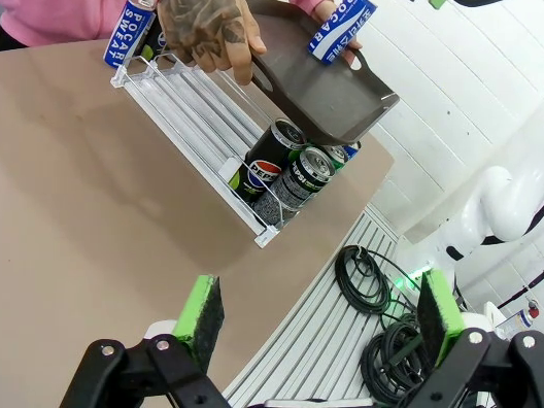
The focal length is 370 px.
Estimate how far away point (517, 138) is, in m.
1.58
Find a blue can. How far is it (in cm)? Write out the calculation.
Location: (355, 8)
Edges: (329, 17), (353, 36)
Size in pixels = sqrt((353 - 329)**2 + (36 - 17)**2) = 31 px
Actual size ~ 5.0 cm
Distance from the camera = focal length * actual size / size in pixels = 370 * 5.0 / 31 = 59.7 cm
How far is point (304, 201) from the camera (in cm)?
51.8
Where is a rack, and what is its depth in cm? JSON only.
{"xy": [202, 111], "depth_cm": 68.1}
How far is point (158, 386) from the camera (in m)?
0.09
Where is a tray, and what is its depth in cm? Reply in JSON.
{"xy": [335, 101], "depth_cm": 54.8}
